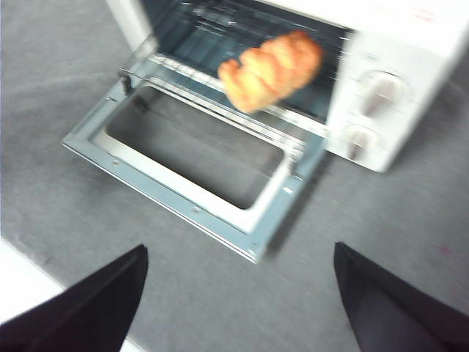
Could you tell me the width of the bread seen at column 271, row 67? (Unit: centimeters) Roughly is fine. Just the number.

6

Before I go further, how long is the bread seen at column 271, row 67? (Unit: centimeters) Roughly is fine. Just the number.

11

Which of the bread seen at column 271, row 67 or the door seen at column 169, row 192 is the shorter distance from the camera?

bread

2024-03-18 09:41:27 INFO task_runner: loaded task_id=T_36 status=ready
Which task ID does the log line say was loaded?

The log line says the loaded task ID was T_36.

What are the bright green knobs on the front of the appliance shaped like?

The knobs on the appliance aren't bright green; they are whitish or pale grey.

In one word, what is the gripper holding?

Nothing

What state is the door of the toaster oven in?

Folded down, open

